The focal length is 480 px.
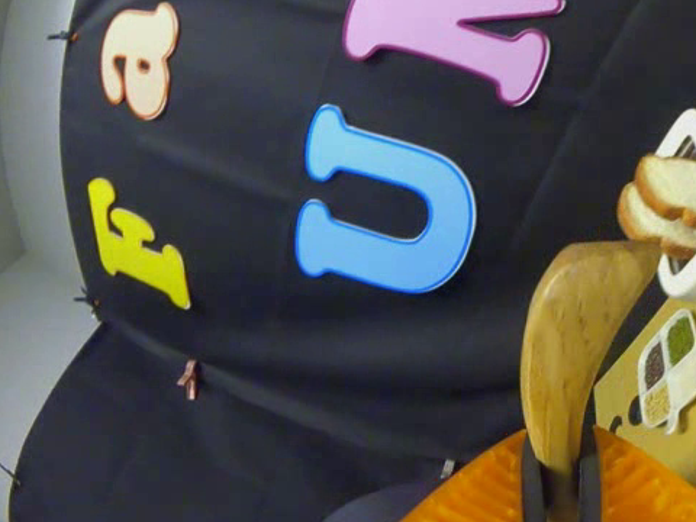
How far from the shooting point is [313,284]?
0.848 meters

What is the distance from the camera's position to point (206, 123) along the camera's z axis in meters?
0.760

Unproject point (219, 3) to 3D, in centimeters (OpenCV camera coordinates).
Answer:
(-27.9, -46.6, 67.9)

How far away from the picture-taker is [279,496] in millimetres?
940

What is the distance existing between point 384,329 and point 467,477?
723 mm

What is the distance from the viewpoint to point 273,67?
27.24 inches

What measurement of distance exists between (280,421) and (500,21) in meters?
0.856

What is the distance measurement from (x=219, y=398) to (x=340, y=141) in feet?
1.964

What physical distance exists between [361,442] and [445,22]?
2.686 ft

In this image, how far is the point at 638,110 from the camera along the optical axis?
507 mm

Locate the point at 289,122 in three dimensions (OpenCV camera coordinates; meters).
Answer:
(-0.108, -0.238, 0.719)

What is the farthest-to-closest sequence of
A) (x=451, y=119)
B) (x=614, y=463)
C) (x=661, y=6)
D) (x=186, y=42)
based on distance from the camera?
(x=186, y=42) > (x=451, y=119) > (x=661, y=6) > (x=614, y=463)

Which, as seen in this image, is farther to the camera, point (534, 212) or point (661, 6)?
point (534, 212)

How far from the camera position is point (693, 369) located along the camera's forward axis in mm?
460

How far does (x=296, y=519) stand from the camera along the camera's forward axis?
95.5 cm

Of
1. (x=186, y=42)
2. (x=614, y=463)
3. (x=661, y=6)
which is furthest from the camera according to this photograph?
(x=186, y=42)

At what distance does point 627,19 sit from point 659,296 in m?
0.516

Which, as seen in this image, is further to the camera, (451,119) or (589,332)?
(451,119)

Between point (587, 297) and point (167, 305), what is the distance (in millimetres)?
1108

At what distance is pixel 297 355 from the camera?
0.896m

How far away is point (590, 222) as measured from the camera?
627mm

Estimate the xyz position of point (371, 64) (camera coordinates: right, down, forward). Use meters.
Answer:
(0.014, -0.317, 0.631)

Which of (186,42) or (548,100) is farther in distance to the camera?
(186,42)
